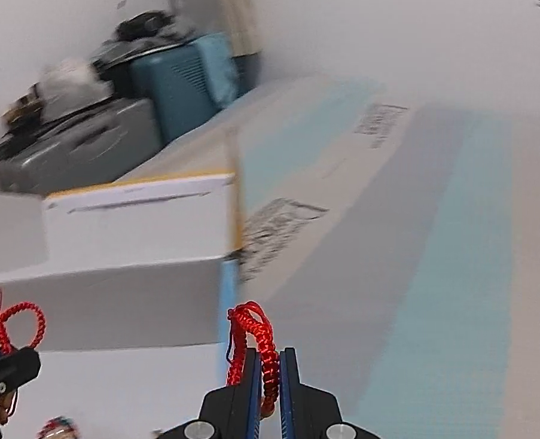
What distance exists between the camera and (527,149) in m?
0.797

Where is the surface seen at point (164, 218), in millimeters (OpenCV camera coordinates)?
(-164, -5, 559)

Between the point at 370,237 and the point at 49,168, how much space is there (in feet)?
2.339

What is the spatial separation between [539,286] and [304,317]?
1.159ft

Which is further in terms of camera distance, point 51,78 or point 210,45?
point 210,45

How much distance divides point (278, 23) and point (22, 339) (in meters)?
1.240

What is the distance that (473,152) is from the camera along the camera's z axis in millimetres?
799

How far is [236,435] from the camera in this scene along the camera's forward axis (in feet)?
0.238

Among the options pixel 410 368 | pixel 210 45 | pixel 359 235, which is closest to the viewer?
pixel 410 368

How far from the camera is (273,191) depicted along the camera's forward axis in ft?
2.309

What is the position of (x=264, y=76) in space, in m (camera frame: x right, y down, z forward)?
(-0.022, -0.558, 1.356)

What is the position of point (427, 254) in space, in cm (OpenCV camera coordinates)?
(23.3, 4.7, 50.9)

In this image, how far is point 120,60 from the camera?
97.3 cm

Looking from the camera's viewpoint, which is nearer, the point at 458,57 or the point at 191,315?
the point at 191,315

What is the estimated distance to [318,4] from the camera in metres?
1.100

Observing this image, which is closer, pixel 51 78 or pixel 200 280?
pixel 200 280

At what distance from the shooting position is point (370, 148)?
85.1cm

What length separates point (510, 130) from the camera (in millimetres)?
881

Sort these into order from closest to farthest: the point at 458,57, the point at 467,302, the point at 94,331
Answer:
the point at 94,331 < the point at 467,302 < the point at 458,57

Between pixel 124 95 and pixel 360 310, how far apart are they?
96.1 centimetres

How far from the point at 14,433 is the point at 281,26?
4.417 feet

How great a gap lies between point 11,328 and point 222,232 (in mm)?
338

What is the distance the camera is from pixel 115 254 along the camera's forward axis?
0.553 metres
